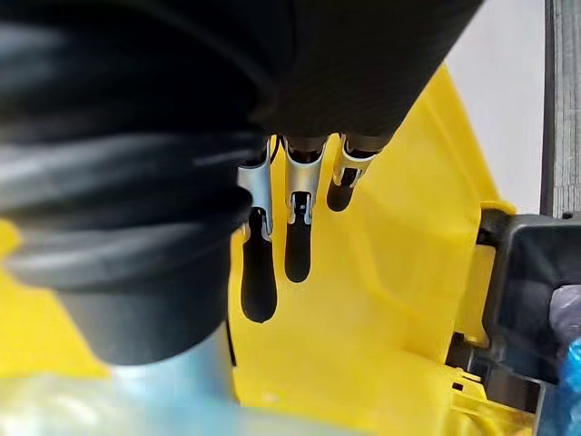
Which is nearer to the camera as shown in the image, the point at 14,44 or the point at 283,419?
the point at 14,44

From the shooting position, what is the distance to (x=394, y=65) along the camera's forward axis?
6.0cm

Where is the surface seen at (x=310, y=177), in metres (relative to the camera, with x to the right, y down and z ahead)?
(0.013, -0.024, 0.125)

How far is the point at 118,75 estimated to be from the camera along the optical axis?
39 millimetres

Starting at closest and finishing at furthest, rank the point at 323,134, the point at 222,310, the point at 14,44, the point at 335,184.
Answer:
1. the point at 14,44
2. the point at 222,310
3. the point at 323,134
4. the point at 335,184

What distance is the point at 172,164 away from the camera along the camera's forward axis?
4.6cm

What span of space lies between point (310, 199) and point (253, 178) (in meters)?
0.033

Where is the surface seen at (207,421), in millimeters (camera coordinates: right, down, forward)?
(-17, 43, 62)

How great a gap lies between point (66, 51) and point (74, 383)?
86 mm

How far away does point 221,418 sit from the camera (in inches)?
2.53

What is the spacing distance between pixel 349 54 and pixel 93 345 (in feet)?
0.249

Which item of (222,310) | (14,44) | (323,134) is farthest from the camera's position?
(323,134)

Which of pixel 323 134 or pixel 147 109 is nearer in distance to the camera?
pixel 147 109

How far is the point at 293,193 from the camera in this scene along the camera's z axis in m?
0.133

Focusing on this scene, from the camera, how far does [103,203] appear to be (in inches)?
1.71

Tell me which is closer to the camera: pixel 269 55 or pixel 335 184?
pixel 269 55

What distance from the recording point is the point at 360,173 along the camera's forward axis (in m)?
0.131

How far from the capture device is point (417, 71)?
2.49 inches

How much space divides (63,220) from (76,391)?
0.192 ft

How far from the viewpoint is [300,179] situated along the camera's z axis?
4.96 inches

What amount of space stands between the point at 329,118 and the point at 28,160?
0.211 ft

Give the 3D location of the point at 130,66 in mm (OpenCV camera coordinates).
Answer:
(-22, -23, 39)
